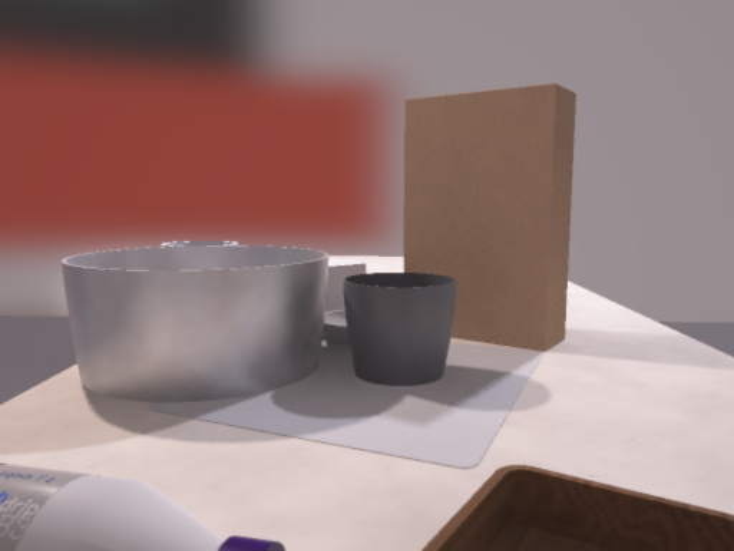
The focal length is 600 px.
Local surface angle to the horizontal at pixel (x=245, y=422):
2°
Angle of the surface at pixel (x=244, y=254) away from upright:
3°
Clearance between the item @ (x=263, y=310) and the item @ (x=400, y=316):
15 mm
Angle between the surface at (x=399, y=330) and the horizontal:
84°
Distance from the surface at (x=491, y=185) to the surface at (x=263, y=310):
252 mm
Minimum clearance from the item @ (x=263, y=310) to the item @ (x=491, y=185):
112 mm
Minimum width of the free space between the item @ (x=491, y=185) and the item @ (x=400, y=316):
88 mm
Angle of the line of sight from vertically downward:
83°
